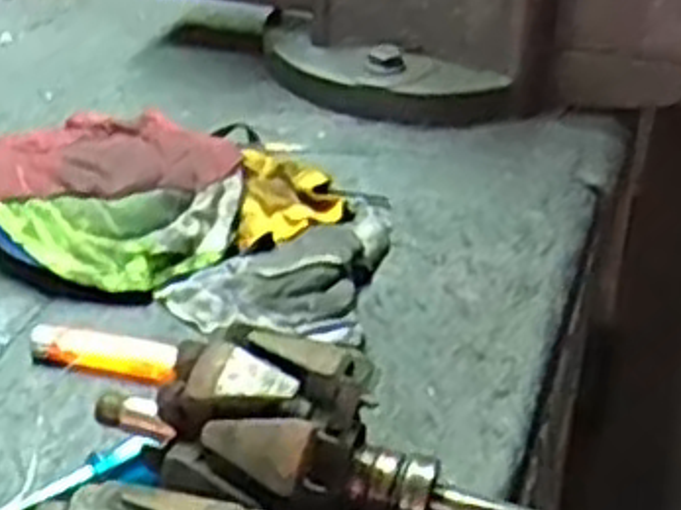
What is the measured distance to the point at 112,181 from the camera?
27.88 inches

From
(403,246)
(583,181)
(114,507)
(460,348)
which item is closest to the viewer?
(114,507)

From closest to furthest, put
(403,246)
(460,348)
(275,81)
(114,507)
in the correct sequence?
(114,507)
(460,348)
(403,246)
(275,81)

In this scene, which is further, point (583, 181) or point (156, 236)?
point (583, 181)

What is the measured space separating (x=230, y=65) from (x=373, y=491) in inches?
22.74

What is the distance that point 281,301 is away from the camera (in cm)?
67.1

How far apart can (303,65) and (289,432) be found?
54.0 cm

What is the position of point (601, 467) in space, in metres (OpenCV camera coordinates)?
(0.402, 0.328, 1.738)

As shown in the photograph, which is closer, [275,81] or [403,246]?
[403,246]

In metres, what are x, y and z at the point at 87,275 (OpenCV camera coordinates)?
(-0.147, 0.013, 0.666)

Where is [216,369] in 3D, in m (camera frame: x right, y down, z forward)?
(-0.050, 0.047, 0.459)

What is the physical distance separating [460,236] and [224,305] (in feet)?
0.581

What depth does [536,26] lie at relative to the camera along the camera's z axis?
2.911 feet

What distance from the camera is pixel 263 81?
0.947m

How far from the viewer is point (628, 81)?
3.098 ft

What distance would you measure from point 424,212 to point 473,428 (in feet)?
0.755

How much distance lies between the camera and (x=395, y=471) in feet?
1.553

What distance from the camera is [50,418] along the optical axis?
57.8 cm

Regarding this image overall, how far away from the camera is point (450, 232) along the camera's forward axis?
76.7 centimetres

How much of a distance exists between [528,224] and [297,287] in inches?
7.27

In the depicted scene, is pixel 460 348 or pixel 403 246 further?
pixel 403 246

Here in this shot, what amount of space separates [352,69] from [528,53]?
0.137 meters

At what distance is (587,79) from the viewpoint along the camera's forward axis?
0.953 meters
